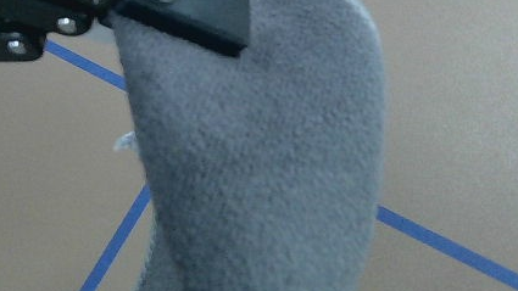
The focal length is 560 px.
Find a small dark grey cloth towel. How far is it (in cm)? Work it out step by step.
Location: (260, 143)
Endpoints: (141, 159), (380, 157)
Span in pixels = sqrt((380 - 141)**2 + (159 - 157)**2) = 239 px
Actual span ~ 7.0 cm
Depth = focal length * actual span / span in pixels = 560 * 7.0 / 239 = 16.4 cm
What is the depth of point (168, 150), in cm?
15.0
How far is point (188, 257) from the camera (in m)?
0.146
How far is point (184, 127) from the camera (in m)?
0.151
